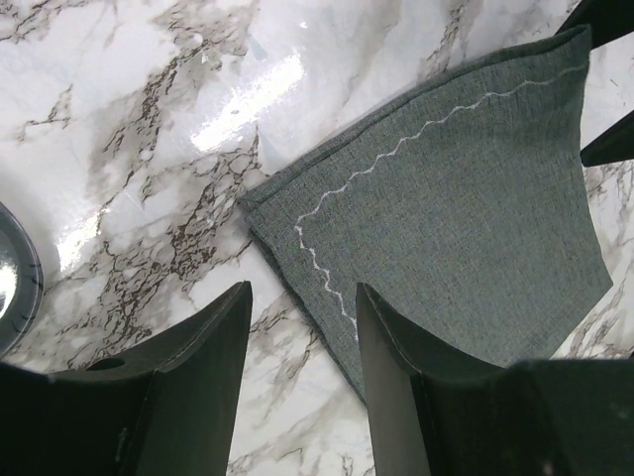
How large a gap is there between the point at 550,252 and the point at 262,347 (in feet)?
0.833

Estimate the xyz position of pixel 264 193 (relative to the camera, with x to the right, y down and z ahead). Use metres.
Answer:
(-0.031, -0.027, 0.218)

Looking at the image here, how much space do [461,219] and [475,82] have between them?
95 millimetres

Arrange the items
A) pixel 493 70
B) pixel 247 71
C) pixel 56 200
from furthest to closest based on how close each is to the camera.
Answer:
pixel 493 70
pixel 247 71
pixel 56 200

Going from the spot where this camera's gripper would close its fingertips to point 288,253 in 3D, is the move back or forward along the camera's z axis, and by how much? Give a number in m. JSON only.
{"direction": "forward", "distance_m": 0.073}

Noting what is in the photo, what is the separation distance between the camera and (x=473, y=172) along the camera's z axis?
288 mm

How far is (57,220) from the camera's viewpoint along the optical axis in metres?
0.183

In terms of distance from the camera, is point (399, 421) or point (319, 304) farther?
point (319, 304)

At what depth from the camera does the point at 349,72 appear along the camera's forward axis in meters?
0.238

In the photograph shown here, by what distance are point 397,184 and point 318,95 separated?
0.256 feet

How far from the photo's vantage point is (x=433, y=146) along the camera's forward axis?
0.271m

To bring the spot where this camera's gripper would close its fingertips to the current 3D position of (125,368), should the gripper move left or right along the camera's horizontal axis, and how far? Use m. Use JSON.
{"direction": "left", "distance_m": 0.029}

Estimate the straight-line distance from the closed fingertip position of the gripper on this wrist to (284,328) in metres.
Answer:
0.097

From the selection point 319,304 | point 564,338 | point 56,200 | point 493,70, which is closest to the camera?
point 56,200

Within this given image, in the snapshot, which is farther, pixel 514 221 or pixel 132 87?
pixel 514 221

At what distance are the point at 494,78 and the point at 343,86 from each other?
111 millimetres

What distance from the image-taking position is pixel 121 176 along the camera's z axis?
0.192m

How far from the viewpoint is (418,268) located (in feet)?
0.907

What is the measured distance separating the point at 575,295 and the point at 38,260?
39.0 cm

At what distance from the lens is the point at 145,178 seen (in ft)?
0.647

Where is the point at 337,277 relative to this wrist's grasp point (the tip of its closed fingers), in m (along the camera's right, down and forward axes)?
(0.017, 0.003, 0.094)

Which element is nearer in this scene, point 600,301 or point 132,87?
point 132,87

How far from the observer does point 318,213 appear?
23.2 centimetres

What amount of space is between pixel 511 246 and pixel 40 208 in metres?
0.313

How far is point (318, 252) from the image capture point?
0.234 metres

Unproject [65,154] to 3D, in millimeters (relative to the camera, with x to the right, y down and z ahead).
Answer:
(-120, -42, 182)

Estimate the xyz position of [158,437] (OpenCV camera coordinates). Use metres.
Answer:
(-0.027, 0.033, 0.065)
